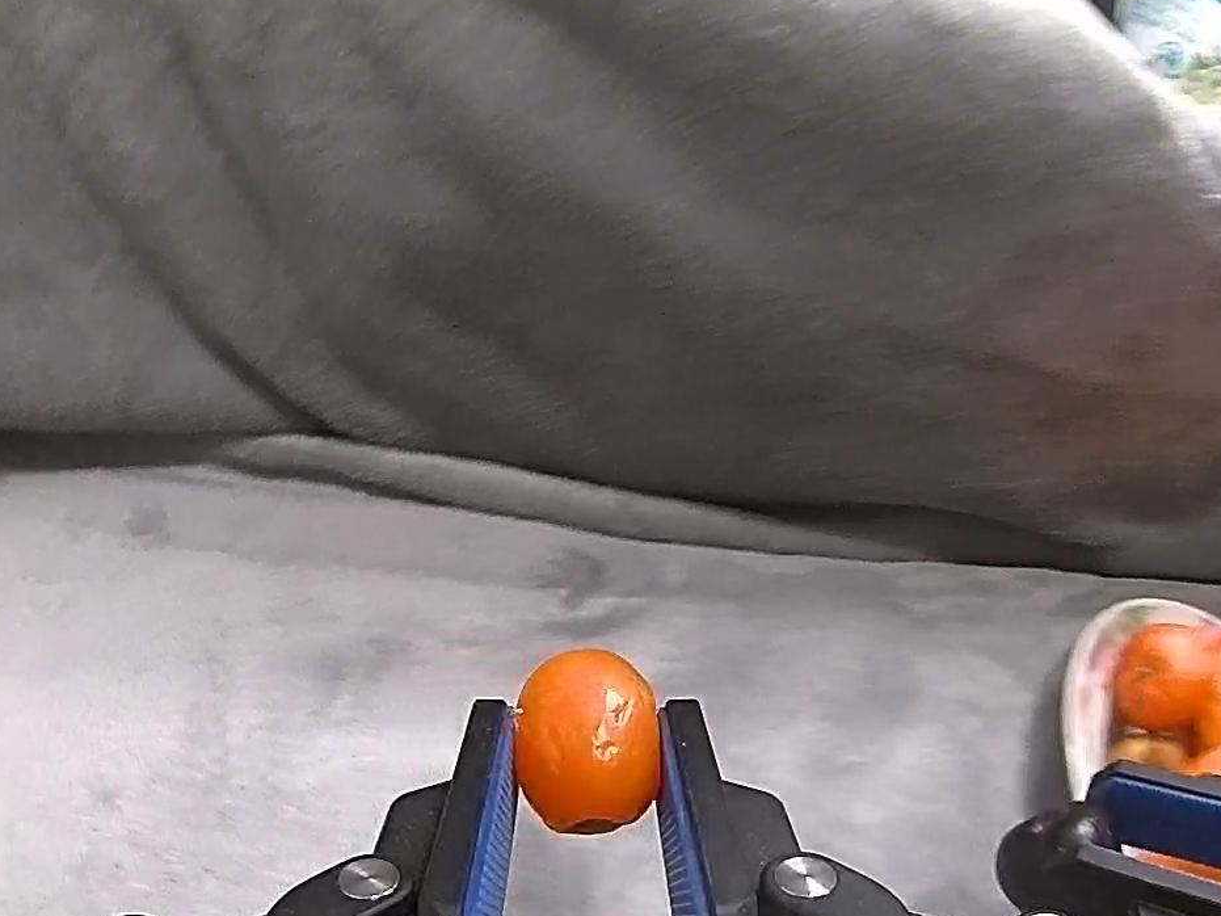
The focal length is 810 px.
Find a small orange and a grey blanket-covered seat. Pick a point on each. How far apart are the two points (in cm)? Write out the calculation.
Small orange: at (584, 713), depth ~ 11.3 cm
Grey blanket-covered seat: at (357, 269), depth ~ 20.5 cm
Gap in the image plane ~ 11.3 cm
Depth gap = 20.5 - 11.3 = 9.2 cm
Distance = sqrt(gap in the image plane**2 + depth gap**2) = sqrt(11.3**2 + 9.2**2) = 14.6 cm
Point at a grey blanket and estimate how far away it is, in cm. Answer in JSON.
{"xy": [379, 133], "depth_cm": 17.7}
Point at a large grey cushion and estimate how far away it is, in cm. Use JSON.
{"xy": [29, 696], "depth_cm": 17.0}
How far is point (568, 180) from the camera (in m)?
0.184
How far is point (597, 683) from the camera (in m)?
0.116
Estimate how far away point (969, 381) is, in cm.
22.7
